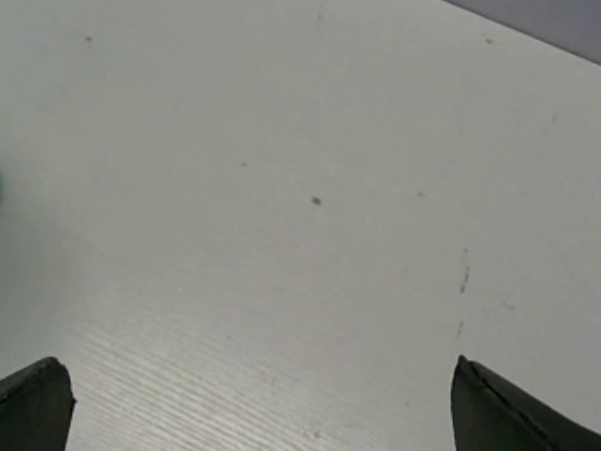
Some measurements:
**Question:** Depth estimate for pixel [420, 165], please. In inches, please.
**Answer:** 20.0 inches

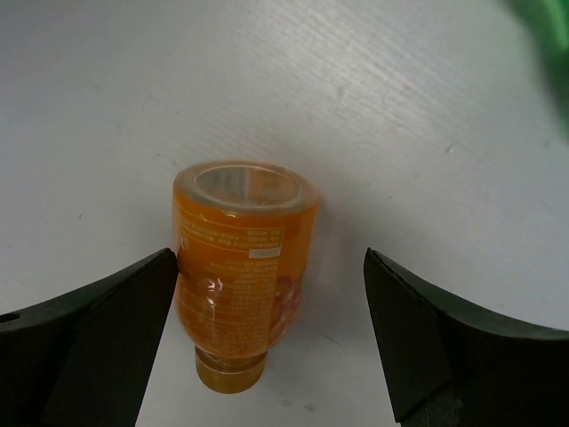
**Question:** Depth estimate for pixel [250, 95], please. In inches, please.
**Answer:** 7.3 inches

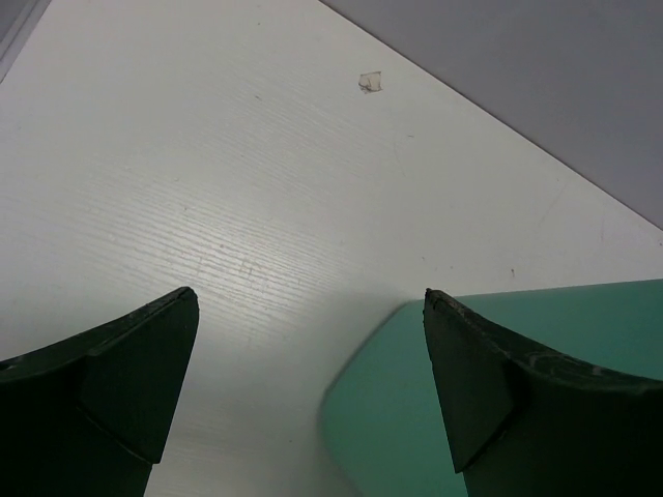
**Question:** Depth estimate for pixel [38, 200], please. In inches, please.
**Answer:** 11.5 inches

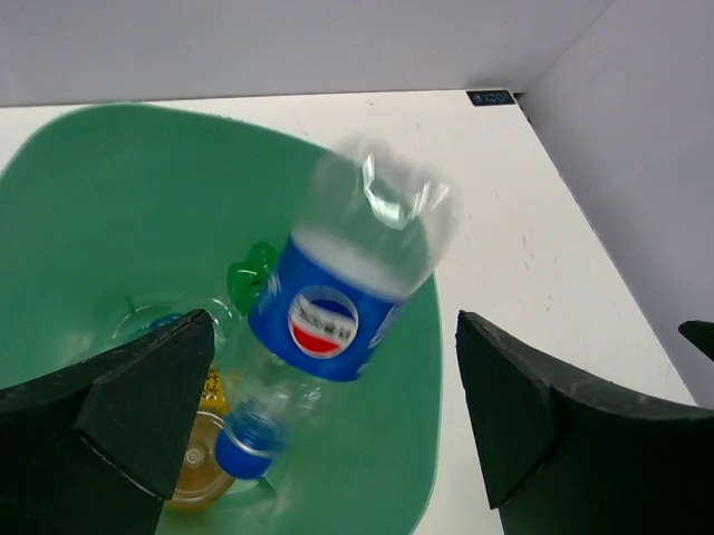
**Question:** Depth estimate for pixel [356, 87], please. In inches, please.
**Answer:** 25.2 inches

